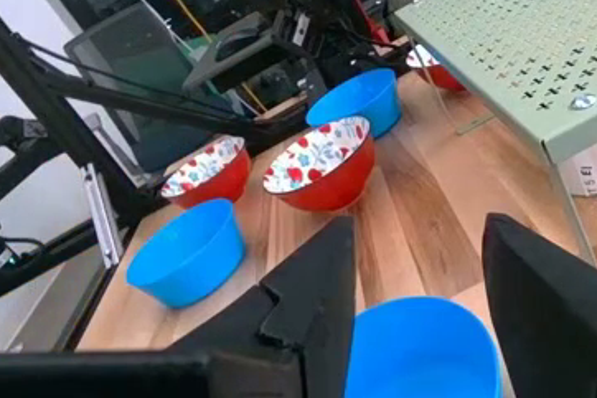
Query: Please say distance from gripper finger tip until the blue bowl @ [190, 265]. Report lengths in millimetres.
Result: 422 millimetres
